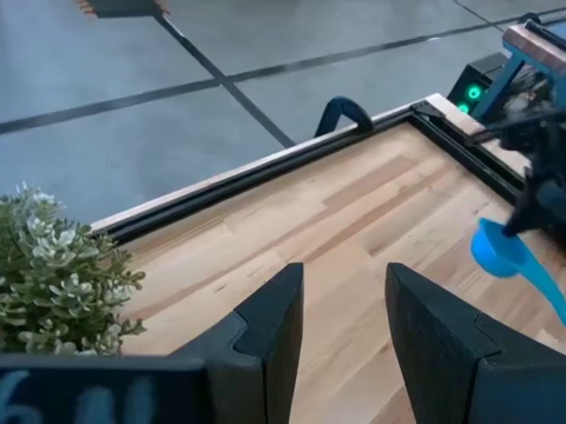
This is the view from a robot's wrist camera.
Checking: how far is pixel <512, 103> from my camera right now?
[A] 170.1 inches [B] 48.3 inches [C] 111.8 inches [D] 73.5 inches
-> D
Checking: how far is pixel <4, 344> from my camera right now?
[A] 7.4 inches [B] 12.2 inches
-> A
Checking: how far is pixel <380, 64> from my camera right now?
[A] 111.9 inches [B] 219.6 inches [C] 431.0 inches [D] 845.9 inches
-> A
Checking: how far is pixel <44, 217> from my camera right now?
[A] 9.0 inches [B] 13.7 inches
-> A
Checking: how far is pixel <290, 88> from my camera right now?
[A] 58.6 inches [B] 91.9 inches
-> B
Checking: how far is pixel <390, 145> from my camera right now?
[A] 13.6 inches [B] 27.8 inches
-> B
